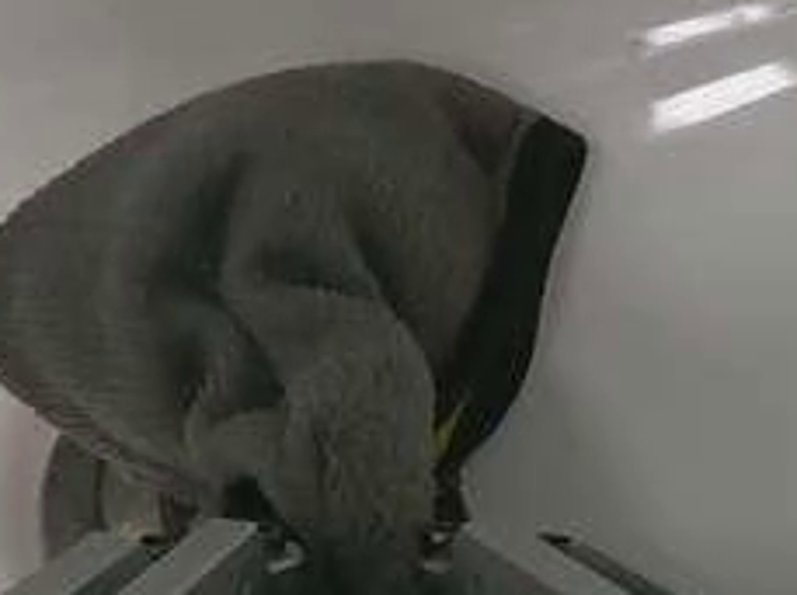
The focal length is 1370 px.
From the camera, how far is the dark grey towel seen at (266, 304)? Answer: 20.4 centimeters
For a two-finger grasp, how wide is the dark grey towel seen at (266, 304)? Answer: 8.3 centimeters
